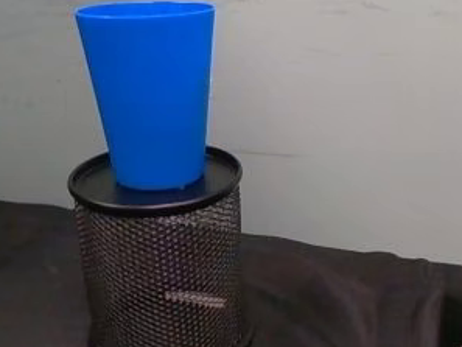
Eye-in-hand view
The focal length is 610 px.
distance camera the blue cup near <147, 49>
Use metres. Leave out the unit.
0.256

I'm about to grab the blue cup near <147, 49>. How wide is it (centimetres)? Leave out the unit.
5.0

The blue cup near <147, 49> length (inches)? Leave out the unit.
3.7

